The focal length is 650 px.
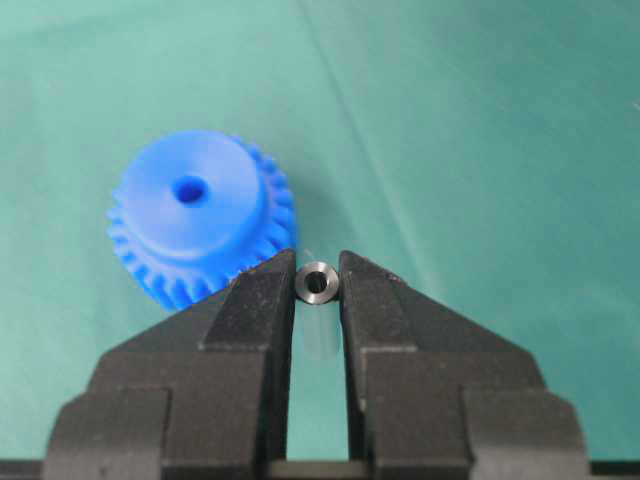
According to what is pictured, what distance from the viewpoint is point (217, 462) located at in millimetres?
79

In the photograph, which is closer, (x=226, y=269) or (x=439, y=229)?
(x=226, y=269)

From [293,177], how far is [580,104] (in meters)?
0.150

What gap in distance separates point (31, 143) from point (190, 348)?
282 mm

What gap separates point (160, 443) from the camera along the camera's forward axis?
0.259ft

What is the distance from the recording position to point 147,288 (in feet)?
0.918

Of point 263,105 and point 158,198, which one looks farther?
point 263,105

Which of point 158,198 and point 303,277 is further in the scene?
point 158,198

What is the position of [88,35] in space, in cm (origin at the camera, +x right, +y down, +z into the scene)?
(-12.8, -12.1, 36.6)

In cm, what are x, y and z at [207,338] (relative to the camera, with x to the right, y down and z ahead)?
(-1.7, 1.4, 9.9)

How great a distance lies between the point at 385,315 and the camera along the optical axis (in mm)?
109

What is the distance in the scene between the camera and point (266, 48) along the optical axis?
0.355m

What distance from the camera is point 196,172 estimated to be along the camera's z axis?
0.271m

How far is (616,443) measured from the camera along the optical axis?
257 mm

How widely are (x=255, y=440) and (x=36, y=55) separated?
0.343 metres

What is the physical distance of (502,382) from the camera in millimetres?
85

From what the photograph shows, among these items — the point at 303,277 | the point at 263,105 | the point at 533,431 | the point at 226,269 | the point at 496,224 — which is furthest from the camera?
the point at 263,105

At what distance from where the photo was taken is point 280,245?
0.277 m

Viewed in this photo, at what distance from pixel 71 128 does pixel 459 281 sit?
0.697 ft

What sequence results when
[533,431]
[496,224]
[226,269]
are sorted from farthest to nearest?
[496,224] > [226,269] > [533,431]

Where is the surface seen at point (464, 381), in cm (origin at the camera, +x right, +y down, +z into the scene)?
(2.0, 1.7, 8.6)

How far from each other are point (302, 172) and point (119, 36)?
0.457 ft

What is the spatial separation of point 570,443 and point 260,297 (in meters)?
0.058
